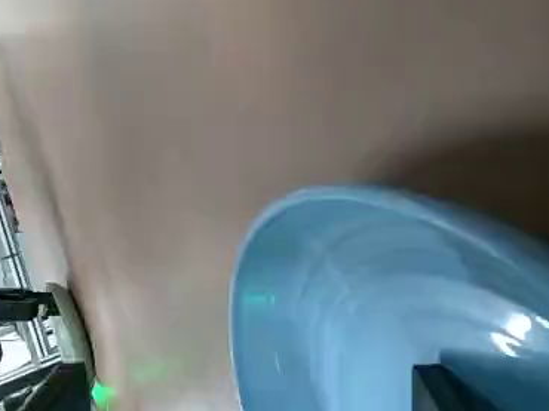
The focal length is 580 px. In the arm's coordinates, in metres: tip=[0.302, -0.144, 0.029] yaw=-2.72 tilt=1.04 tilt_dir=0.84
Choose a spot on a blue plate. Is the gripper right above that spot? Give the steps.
Blue plate: at (364, 284)
Spot straight below the gripper: (343, 323)
Error right in the image ~ 0.008 m
Error up in the image ~ 0.020 m
Image right, in the arm's axes = (cos(yaw), sin(yaw)) = (cos(-2.72), sin(-2.72)) = (-0.912, -0.409)
Image up, in the arm's axes = (-sin(yaw), cos(yaw)) = (0.409, -0.912)
Move = error right * image right + error up * image up = 0.008 * (-0.912, -0.409) + 0.020 * (0.409, -0.912) = (0.001, -0.022) m
New position = tip + move = (0.302, -0.144) + (0.001, -0.022) = (0.303, -0.166) m
Distance to move = sqrt(0.001**2 + (-0.022)**2) = 0.022 m
Lined up (within 0.02 m)? 0.022 >= 0.02, so no
